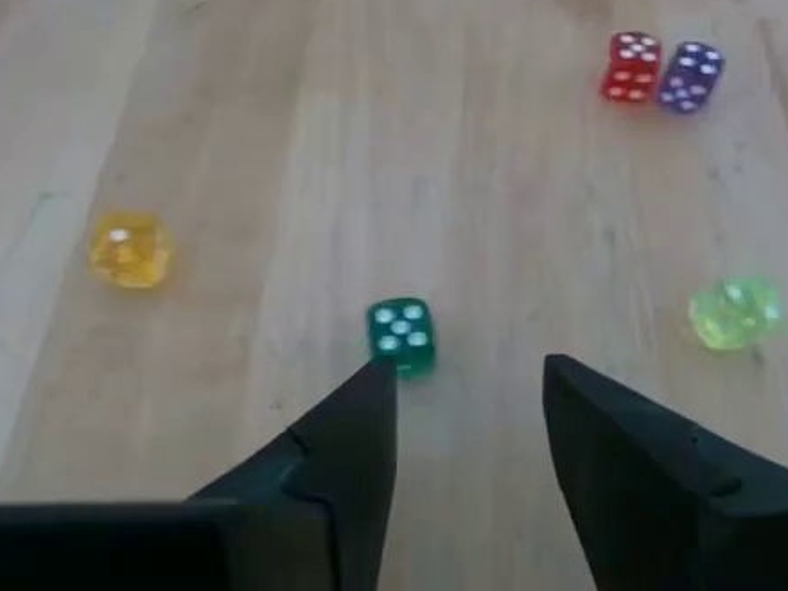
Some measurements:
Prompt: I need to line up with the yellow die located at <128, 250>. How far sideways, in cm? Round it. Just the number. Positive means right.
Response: -7

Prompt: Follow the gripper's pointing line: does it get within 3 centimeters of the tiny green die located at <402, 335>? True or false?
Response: True.

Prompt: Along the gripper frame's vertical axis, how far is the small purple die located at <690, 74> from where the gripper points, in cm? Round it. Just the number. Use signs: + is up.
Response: 5

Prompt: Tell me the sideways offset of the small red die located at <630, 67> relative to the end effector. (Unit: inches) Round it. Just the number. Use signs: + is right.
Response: 2

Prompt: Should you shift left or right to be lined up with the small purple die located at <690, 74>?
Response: right

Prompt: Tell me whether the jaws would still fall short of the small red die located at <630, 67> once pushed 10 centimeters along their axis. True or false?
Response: False.

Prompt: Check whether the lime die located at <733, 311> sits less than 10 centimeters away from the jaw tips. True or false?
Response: True.

